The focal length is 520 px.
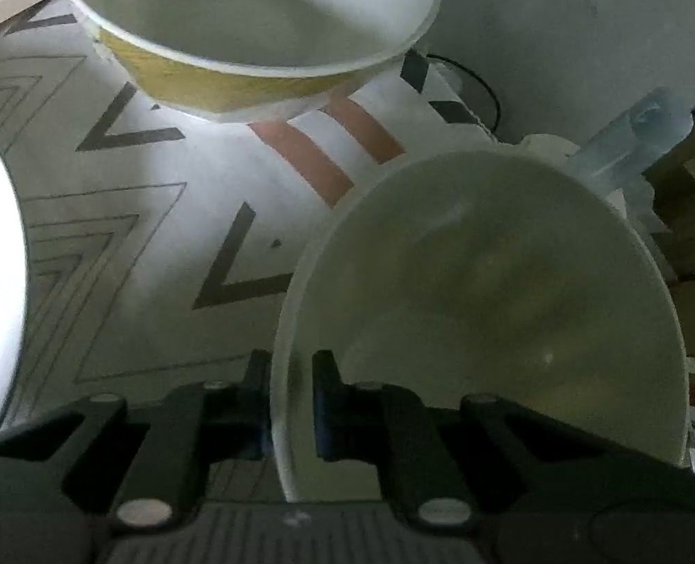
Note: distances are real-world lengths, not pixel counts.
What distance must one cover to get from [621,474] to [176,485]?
6.6 cm

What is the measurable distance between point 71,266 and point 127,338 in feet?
0.111

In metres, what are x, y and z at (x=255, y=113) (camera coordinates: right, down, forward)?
(-0.032, -0.059, 0.172)

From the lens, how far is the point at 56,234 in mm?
168

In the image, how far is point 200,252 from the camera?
7.25 inches

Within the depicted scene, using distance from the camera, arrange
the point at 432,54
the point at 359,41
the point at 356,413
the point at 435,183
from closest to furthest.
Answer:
the point at 356,413
the point at 435,183
the point at 359,41
the point at 432,54

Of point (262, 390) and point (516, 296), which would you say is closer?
point (262, 390)

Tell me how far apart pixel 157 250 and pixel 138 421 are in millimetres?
101

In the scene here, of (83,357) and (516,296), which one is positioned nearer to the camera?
(83,357)

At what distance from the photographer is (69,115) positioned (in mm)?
182

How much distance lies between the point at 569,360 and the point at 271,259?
0.126 metres

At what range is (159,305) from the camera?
174 mm

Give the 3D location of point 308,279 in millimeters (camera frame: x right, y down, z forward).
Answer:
(-9, -1, 125)

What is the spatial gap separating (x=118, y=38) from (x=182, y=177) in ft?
0.241

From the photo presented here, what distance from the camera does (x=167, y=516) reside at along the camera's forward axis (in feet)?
0.190

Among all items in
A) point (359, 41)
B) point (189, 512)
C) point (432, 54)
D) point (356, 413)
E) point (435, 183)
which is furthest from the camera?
point (432, 54)

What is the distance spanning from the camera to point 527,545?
55 mm

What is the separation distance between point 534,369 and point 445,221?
7.6cm

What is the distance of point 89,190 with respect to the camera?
0.177 metres

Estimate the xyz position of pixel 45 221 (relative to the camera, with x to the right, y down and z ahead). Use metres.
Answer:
(-0.113, -0.021, 0.167)

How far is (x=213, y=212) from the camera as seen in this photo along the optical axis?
0.191m

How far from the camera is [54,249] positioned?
16.6cm

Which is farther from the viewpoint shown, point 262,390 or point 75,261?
point 75,261
